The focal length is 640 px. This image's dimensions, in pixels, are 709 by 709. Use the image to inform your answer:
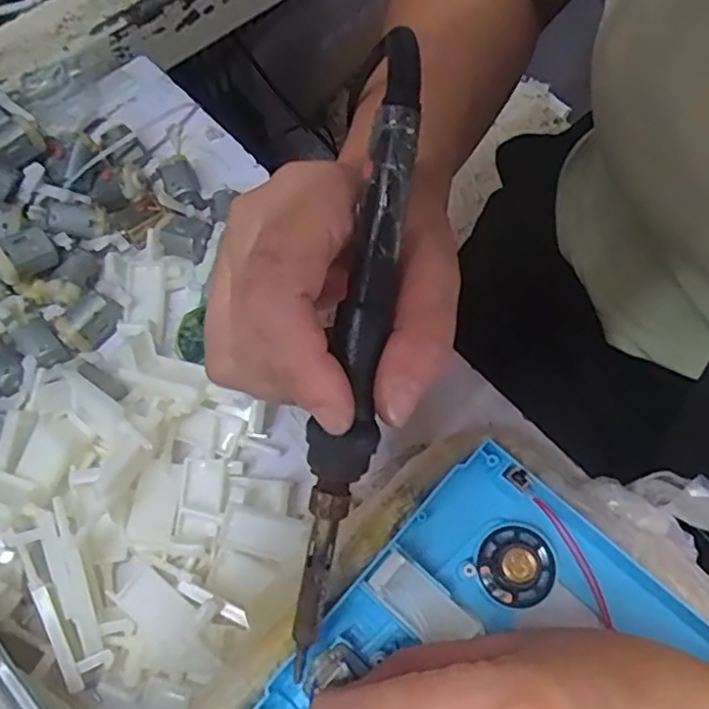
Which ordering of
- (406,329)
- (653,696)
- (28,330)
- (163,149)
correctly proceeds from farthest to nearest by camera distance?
(163,149) > (28,330) > (406,329) > (653,696)

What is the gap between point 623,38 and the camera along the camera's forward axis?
259 millimetres

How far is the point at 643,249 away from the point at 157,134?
0.276 m

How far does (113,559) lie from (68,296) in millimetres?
124

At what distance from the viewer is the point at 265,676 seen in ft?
0.721

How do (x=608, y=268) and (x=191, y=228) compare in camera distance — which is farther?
(x=608, y=268)

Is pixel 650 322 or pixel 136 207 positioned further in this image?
pixel 650 322

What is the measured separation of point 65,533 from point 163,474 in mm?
44

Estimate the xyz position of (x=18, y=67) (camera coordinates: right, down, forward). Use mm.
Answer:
(-184, -157, 353)

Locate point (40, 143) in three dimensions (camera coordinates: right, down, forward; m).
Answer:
(-0.157, -0.106, 0.322)

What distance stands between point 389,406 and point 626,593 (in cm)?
12.1

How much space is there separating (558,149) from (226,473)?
38.2cm

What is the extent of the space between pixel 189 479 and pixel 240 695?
8.8cm

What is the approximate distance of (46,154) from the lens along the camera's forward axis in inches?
12.97

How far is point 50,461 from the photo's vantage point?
260 mm

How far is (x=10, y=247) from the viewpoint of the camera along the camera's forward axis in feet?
0.936

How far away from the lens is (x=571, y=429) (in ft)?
1.174

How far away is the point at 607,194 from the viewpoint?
378 millimetres

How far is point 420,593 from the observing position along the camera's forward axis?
0.228 m

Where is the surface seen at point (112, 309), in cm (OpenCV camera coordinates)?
(-11.3, -2.1, 30.1)

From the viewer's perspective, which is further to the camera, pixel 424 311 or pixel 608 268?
pixel 608 268

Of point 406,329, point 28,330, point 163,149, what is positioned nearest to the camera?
point 406,329

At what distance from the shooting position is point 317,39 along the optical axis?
82.2 centimetres
